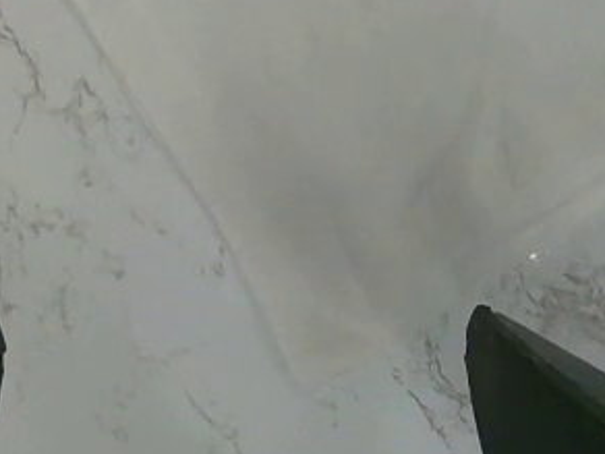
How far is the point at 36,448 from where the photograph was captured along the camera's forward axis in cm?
29.9

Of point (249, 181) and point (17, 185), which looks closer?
point (249, 181)

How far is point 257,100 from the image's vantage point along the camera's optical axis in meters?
0.246

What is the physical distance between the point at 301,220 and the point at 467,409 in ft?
0.235

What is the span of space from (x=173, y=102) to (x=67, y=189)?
0.053 meters

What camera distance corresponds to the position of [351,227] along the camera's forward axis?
23.9 cm

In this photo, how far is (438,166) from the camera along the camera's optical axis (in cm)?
22.6

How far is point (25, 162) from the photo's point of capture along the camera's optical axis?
0.938 ft

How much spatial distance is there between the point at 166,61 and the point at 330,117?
0.059m

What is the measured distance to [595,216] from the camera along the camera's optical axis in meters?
0.212

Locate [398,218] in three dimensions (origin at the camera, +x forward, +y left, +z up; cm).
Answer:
(23.2, -2.7, 0.2)

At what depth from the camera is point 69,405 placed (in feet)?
0.953

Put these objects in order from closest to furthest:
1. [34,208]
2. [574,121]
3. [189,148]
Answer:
[574,121], [189,148], [34,208]

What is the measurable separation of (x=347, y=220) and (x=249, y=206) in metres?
0.032

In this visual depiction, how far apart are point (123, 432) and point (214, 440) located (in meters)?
0.037

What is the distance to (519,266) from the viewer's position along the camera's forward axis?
22.1 centimetres

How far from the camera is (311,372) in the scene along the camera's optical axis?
24.9 centimetres

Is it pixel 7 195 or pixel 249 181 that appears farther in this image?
pixel 7 195

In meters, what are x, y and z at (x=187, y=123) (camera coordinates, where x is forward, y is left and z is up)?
(0.257, 0.037, 0.033)

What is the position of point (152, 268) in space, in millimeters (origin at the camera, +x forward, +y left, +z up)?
(269, 50, -14)

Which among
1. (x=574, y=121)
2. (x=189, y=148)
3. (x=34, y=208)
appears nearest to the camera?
(x=574, y=121)

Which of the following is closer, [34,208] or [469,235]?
[469,235]

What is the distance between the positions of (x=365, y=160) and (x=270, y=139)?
0.031 metres
